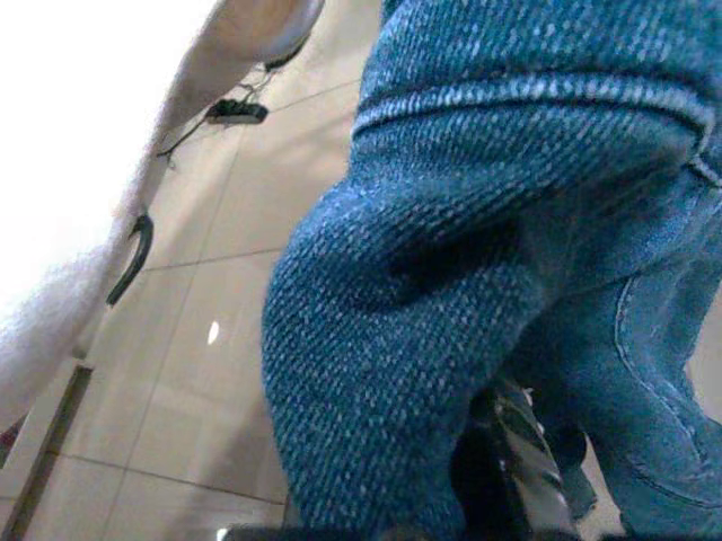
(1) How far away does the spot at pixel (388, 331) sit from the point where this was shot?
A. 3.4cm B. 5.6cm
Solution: B. 5.6cm
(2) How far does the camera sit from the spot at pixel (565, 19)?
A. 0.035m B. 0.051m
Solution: B. 0.051m
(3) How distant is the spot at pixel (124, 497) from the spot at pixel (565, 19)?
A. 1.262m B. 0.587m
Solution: A. 1.262m
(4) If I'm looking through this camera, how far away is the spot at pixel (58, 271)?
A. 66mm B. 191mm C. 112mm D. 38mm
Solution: C. 112mm
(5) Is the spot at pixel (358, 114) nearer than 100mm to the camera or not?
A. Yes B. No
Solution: A. Yes
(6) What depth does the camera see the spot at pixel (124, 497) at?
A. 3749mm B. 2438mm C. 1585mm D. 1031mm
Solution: D. 1031mm
